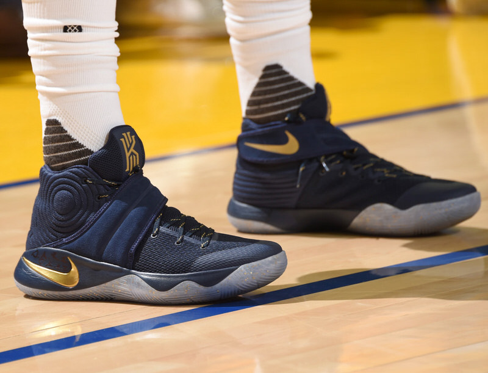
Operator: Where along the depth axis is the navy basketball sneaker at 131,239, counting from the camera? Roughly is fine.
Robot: About 120 cm.
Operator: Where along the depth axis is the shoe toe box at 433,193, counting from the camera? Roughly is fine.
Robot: About 137 cm.
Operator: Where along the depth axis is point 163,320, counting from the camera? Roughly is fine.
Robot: About 115 cm.
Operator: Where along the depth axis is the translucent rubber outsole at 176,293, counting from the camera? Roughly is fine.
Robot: About 118 cm.
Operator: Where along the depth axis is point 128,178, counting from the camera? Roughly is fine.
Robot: About 122 cm.
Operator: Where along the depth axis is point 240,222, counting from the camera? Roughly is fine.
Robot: About 147 cm.
